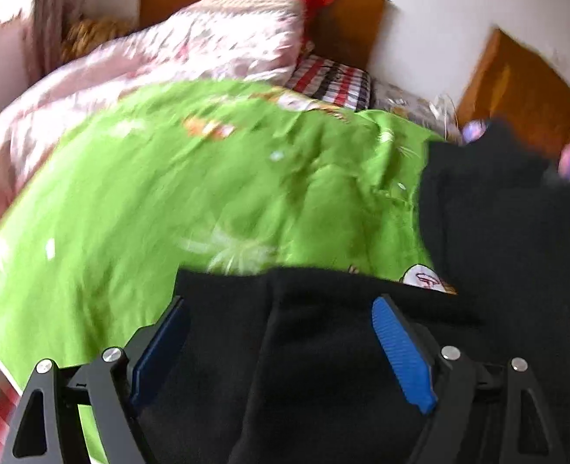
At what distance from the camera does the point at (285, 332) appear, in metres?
0.142 m, roughly.

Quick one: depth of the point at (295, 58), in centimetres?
That's 87.1 cm.

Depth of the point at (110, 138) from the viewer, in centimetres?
23.1 cm from the camera.

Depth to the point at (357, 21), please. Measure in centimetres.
The point at (357, 21) sits about 106.6 cm away.

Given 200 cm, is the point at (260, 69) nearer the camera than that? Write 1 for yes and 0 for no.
1

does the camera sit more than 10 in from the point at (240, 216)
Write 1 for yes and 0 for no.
0

